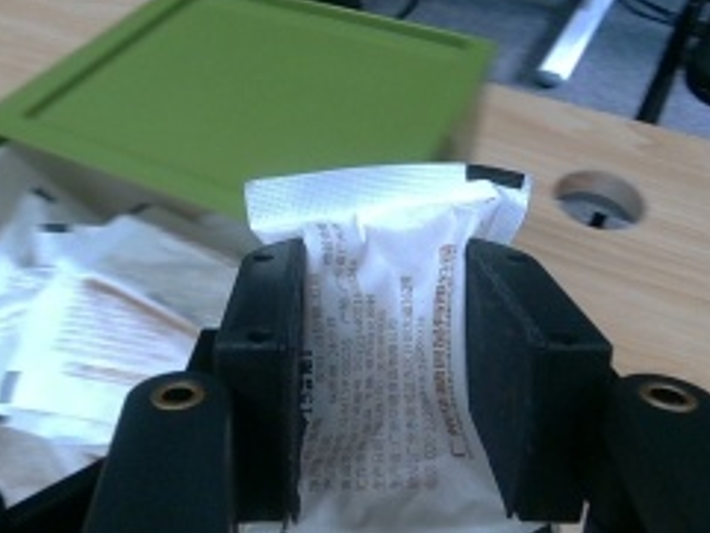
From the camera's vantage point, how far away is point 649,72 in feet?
5.12

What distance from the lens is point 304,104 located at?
21.3 cm

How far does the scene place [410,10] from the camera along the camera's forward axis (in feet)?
5.79

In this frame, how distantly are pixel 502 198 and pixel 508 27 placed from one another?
177.0 centimetres

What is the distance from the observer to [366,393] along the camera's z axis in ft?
0.32

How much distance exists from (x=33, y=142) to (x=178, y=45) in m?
0.07

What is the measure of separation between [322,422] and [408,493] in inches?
0.64

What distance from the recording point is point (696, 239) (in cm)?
35.1

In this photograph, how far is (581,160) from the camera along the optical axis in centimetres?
39.4

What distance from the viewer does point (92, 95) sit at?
214 millimetres

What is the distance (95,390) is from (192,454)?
0.13 m

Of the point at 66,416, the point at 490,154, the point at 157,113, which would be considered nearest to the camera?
the point at 66,416

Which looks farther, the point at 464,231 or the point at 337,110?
the point at 337,110

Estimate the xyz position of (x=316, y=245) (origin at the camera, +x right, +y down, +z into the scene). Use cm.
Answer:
(-0.6, -0.3, 10.3)

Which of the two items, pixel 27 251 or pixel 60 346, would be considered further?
pixel 27 251

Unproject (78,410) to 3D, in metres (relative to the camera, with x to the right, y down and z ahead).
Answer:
(-0.077, 0.040, 0.173)

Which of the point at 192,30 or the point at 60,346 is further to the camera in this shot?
the point at 192,30

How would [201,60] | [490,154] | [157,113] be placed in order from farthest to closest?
[490,154] > [201,60] > [157,113]

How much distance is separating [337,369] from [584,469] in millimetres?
38

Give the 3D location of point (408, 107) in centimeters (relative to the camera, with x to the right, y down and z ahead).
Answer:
(1.7, -5.3, 21.4)

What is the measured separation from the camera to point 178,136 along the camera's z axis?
199mm

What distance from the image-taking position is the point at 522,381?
0.251 ft

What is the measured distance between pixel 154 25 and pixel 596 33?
167.1cm
